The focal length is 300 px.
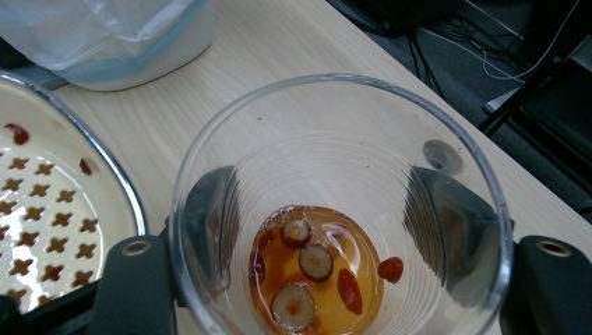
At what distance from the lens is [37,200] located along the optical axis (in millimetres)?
131

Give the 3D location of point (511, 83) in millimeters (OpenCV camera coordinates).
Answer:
(1211, -472, 1687)

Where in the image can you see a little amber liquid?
[317, 272]

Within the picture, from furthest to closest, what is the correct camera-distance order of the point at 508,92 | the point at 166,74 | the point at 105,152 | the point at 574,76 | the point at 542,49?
1. the point at 542,49
2. the point at 508,92
3. the point at 574,76
4. the point at 166,74
5. the point at 105,152

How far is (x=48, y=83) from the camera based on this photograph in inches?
11.04

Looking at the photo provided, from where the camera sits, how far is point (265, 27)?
1.362 feet

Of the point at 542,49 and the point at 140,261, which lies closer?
the point at 140,261

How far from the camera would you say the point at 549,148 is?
0.848 meters

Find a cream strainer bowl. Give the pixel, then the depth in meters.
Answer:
[56,210], 0.130 meters

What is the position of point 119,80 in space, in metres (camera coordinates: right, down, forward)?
(-0.168, -0.083, 0.288)

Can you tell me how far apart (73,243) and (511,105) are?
108.2cm

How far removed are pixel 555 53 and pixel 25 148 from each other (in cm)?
231.0

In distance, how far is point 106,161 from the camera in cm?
12.0

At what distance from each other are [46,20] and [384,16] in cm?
174.1

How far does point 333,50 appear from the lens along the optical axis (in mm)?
417

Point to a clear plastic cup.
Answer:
[335, 210]

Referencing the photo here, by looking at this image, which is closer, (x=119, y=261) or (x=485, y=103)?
(x=119, y=261)

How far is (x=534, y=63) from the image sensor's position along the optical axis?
71.27 inches

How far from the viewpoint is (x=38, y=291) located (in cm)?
11.3

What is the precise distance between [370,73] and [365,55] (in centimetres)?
3.8
